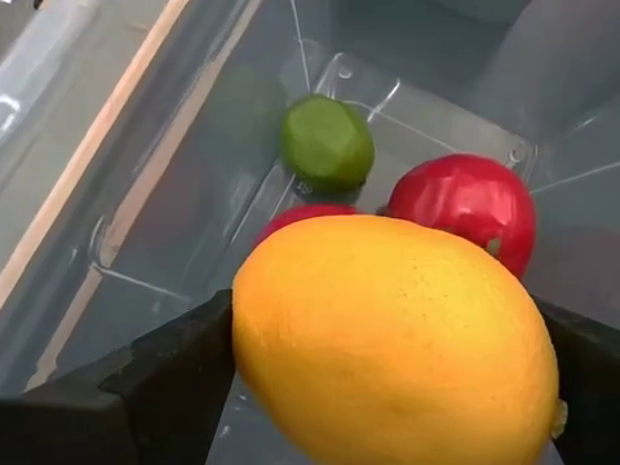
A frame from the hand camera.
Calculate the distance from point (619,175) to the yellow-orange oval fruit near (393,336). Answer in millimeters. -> Roughly 153 millimeters.
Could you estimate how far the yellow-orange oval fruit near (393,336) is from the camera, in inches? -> Roughly 2.9 inches.
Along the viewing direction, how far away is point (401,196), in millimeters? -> Roughly 188 millimeters.
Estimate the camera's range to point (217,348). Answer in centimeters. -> Roughly 8.9 centimeters.
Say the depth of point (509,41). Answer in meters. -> Roughly 0.255 meters.
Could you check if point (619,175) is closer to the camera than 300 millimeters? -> Yes.
